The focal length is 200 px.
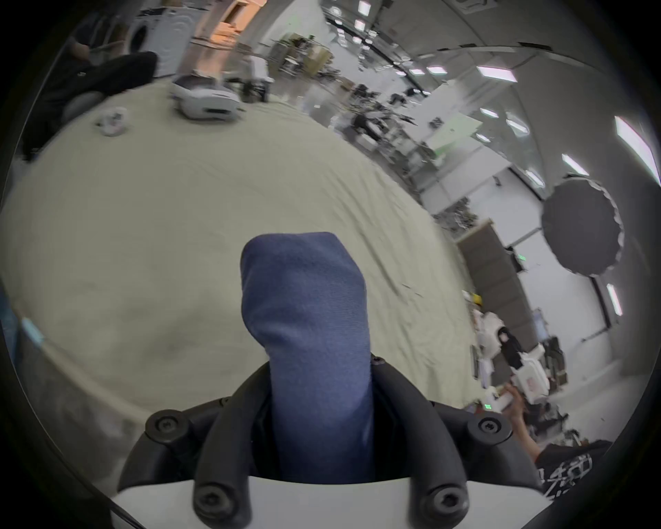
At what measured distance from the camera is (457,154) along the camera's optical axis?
9.472ft

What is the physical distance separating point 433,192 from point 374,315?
355.0 cm

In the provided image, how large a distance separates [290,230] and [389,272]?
30.3 centimetres

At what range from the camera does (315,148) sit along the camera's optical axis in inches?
25.03

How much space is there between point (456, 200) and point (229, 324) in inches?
128.51

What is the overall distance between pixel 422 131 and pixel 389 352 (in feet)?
20.024

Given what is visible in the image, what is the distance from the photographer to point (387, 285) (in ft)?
1.608

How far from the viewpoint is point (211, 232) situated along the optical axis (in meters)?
0.263

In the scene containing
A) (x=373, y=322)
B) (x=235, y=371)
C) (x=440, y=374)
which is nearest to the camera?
(x=235, y=371)

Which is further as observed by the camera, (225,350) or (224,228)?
(224,228)

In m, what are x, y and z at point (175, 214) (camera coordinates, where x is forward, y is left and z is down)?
(0.233, 0.240, -0.078)

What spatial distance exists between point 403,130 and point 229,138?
4292 millimetres

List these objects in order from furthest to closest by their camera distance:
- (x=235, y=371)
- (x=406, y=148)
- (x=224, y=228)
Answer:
(x=406, y=148)
(x=224, y=228)
(x=235, y=371)

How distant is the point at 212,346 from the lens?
19.7 centimetres

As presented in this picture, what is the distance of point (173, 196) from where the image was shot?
0.240 m

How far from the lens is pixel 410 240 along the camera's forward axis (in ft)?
2.475

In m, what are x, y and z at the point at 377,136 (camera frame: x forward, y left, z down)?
(3.246, -0.915, -2.521)

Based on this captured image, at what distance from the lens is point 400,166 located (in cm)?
408.7

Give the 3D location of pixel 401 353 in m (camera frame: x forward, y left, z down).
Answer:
(0.404, -0.164, 0.206)

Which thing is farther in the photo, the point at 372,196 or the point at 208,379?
the point at 372,196

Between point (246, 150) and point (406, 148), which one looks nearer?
point (246, 150)

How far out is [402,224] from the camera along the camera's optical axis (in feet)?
2.569

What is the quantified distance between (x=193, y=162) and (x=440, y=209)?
325.9 centimetres
